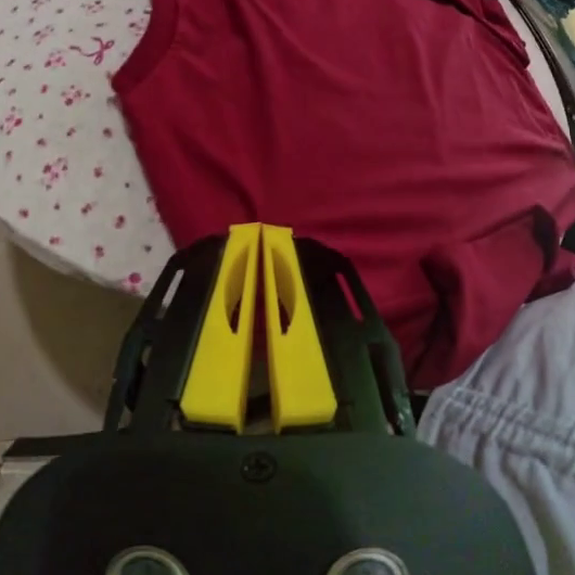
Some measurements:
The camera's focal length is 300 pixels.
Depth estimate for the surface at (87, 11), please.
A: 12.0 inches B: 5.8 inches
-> B: 5.8 inches
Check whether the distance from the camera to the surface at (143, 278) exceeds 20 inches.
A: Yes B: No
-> B: No
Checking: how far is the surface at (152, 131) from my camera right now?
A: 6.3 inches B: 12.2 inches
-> A: 6.3 inches
